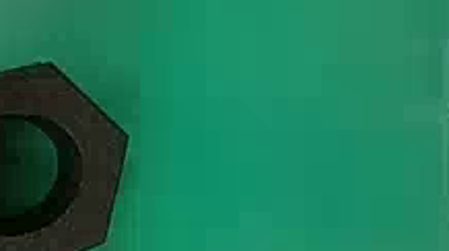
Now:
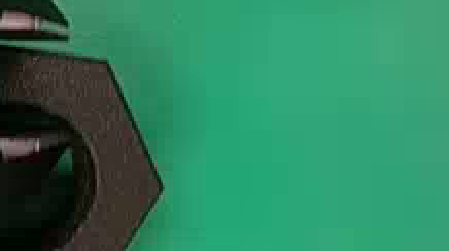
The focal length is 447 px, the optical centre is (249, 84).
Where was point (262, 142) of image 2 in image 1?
[217, 108]
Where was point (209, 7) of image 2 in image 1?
out of view
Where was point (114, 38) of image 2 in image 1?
[90, 26]
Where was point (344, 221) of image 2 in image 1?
[287, 169]
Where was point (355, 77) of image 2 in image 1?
[291, 52]
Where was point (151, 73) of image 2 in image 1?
[122, 53]
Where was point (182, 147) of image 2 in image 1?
[151, 113]
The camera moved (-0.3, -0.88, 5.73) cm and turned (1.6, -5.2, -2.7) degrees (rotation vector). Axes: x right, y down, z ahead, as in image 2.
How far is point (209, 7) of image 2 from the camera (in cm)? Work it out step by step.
In image 1: out of view, so can't triangulate
Depth ≈ 25.1 cm
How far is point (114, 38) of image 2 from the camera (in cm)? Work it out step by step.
In image 1: (90, 26)
Lens distortion: small
Corrected for the turn = (90, 26) rotated by (-1.6, 5.2, 2.7) degrees = (137, 34)
Parallax in x = 137 - 114 = 23 px
Pixels from centre = 137 - 249 = -112 px
Depth = (focal length · move right - pixels from centre · move ahead) / parallax = (447 · (-0.3) - (-112) · 5.73) / 23 = (-134.1 - (-641.76)) / 23 = 507.66 / 23 = 22.1 cm
